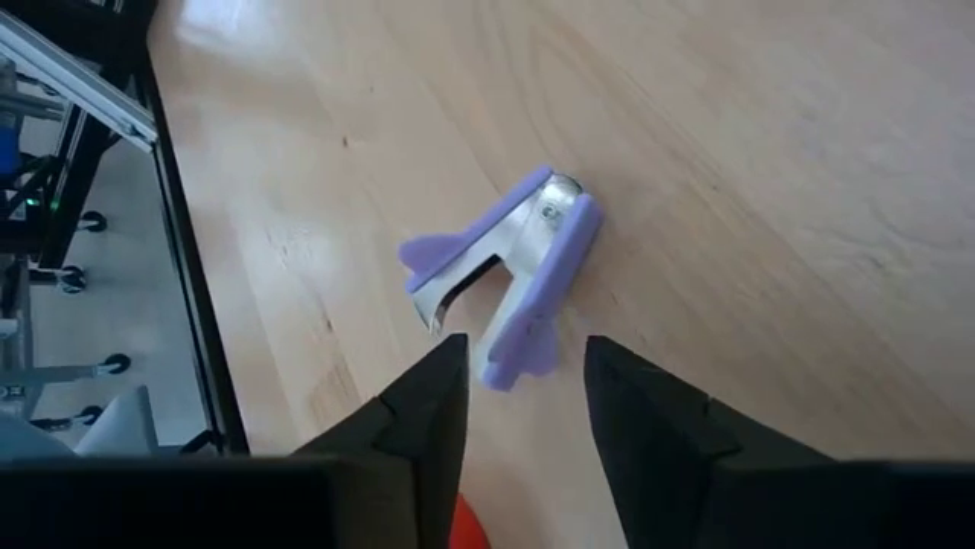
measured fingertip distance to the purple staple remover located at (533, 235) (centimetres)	3.3
